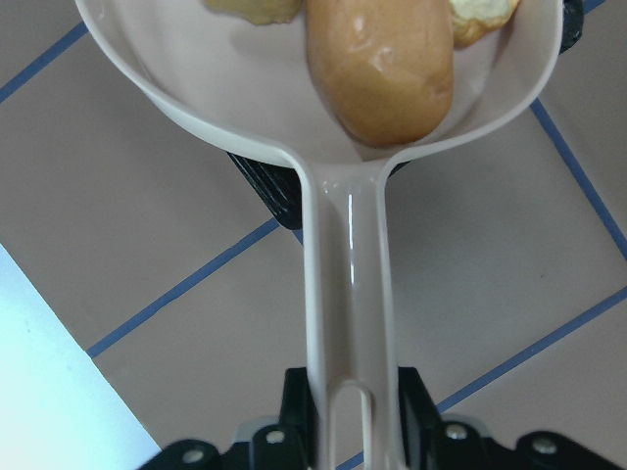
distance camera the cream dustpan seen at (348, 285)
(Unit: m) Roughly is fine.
0.15 m
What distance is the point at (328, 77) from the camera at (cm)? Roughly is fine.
23 cm
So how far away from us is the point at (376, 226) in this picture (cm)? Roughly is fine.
15 cm
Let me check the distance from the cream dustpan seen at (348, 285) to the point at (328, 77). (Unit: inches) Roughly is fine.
5 in
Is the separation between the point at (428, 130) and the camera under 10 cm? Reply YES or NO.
NO
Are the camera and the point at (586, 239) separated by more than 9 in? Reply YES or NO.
YES
